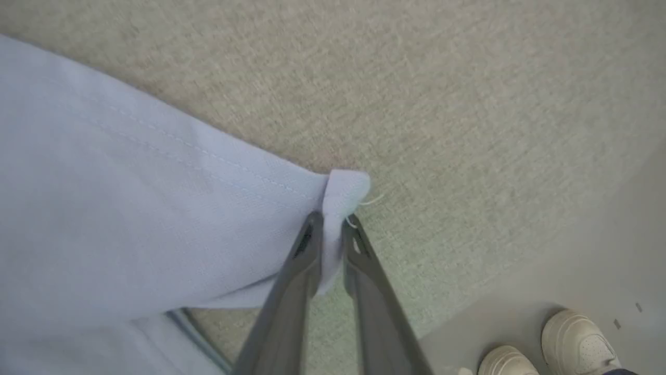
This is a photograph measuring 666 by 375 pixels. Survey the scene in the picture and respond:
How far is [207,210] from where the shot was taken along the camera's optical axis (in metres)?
0.101

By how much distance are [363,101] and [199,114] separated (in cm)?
6.7

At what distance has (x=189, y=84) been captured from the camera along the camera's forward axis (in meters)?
0.100

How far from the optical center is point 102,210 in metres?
0.096

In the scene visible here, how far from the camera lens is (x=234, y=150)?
10.2 centimetres

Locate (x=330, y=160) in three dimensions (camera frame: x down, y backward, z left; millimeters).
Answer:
(-11, -108, 0)

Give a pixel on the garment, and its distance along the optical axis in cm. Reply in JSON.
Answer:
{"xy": [129, 198], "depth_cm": 9.8}

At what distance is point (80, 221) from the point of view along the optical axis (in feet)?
0.308

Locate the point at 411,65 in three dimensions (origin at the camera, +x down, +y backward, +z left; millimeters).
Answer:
(-53, -112, -36)

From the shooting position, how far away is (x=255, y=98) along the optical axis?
4.04 inches

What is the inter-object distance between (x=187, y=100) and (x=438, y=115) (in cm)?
10.5

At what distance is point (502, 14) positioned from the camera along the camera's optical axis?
11.5cm

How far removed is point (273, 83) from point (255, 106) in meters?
0.012

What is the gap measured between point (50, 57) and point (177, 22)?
0.051 meters

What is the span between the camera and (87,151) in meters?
0.096
